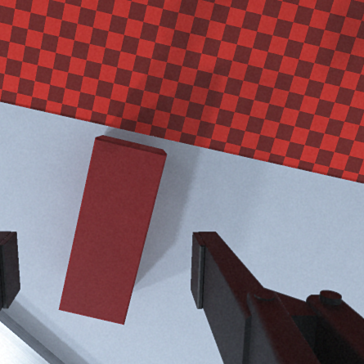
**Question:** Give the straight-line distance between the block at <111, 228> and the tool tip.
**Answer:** 46 mm.

